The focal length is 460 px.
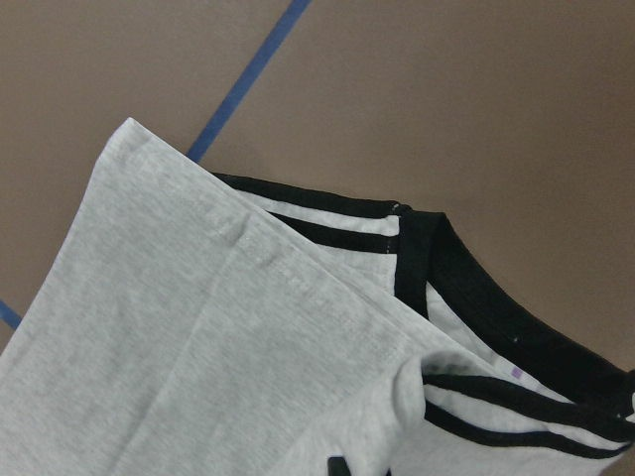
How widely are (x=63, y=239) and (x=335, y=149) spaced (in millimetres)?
191

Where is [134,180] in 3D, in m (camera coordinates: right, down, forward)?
(-0.116, -0.035, 0.288)

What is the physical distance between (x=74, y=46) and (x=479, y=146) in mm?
271

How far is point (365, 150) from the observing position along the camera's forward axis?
27.4 centimetres

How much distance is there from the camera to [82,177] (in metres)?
0.304

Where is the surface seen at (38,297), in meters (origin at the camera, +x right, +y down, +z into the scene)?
(-0.185, 0.040, 0.301)

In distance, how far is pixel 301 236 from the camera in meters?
0.275

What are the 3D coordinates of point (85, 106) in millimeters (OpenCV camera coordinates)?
(-155, -87, 305)

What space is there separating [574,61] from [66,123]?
317mm

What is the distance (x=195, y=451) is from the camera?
0.281m

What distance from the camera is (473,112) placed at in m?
0.265

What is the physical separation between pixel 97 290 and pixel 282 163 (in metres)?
0.144

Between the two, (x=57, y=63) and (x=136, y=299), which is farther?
(x=57, y=63)

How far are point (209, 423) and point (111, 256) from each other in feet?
0.399

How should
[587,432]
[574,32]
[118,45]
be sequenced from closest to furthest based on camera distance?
[587,432], [574,32], [118,45]

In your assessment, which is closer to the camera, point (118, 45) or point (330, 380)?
point (330, 380)

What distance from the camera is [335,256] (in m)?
0.274

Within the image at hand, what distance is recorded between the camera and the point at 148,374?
11.28 inches

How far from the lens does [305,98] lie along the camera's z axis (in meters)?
0.281

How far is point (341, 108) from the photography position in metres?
0.277

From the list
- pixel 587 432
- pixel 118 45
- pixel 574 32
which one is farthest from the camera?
pixel 118 45

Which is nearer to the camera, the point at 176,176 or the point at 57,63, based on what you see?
the point at 176,176
